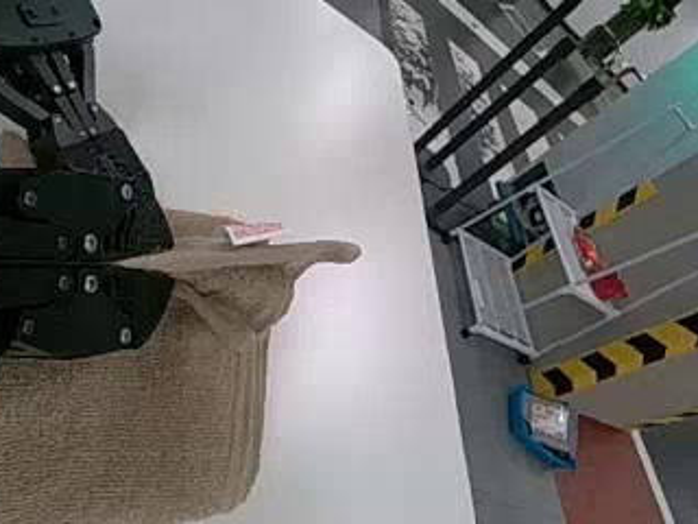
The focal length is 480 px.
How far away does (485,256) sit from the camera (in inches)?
92.33

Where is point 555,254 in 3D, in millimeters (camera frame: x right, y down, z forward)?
(988, -37, 2309)

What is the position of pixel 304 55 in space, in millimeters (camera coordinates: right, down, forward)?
(-58, -266, 607)

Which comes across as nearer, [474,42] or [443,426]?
[443,426]

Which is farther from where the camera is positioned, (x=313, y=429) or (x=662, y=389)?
(x=662, y=389)

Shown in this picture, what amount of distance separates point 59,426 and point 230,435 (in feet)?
0.31

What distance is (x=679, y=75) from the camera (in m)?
2.17

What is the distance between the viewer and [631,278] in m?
1.96

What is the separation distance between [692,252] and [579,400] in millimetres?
789

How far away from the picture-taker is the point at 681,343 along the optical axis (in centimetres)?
176.3

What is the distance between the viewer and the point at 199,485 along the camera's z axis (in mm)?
267

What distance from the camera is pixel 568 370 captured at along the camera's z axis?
2041mm

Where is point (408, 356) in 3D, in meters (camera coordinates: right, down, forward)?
(0.055, 0.087, 0.439)

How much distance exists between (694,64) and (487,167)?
39.84 inches

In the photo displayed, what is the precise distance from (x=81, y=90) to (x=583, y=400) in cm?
235.3

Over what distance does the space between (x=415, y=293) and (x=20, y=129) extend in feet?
1.20

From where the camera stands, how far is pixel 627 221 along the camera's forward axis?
208.1cm

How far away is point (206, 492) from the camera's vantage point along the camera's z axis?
26.7 cm

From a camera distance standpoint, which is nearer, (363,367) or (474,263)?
(363,367)

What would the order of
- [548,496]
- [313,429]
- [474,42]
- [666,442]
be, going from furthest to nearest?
1. [474,42]
2. [666,442]
3. [548,496]
4. [313,429]

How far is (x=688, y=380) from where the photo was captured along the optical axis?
199.7 cm

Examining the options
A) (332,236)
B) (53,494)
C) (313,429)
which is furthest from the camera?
(332,236)

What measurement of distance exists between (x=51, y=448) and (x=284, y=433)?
0.466 ft
